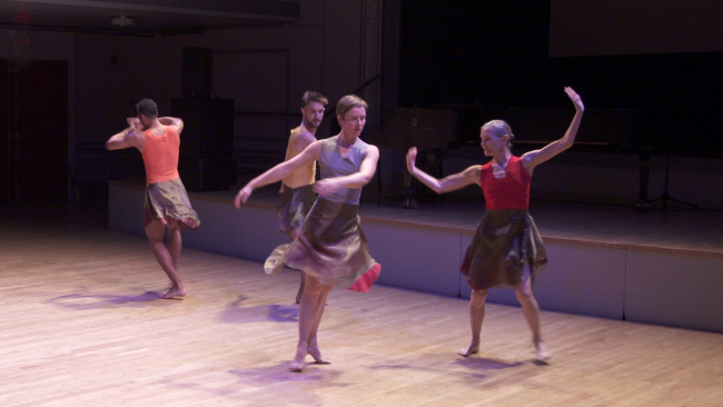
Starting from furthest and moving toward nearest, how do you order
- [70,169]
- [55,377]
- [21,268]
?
[70,169]
[21,268]
[55,377]

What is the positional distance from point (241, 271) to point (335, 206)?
3.49m

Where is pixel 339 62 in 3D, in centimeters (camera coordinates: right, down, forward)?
(-29, -188, 1100)

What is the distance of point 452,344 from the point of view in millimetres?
5016

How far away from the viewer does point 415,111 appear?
8.00m

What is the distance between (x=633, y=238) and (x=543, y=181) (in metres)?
3.72

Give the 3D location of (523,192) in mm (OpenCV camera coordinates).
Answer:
(867, -57, 4414)

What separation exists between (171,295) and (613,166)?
5500mm

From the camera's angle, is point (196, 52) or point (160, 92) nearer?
point (196, 52)

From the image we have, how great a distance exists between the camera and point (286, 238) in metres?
7.70

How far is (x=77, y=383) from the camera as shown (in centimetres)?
405

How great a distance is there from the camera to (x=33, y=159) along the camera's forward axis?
11.8m

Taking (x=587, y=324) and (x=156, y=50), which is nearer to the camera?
(x=587, y=324)

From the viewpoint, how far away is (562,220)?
723cm

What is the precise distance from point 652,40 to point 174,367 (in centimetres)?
735

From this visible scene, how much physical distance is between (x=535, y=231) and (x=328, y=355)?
1346 mm

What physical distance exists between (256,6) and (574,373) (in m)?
7.32

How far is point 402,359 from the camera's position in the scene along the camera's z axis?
462 cm

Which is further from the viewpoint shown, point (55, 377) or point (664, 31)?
point (664, 31)

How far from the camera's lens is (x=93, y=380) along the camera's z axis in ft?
13.4

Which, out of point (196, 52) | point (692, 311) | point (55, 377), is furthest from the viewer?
point (196, 52)

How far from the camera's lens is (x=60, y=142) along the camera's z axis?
39.4 feet

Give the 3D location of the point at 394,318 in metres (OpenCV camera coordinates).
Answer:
(0.23, 0.80, 5.71)
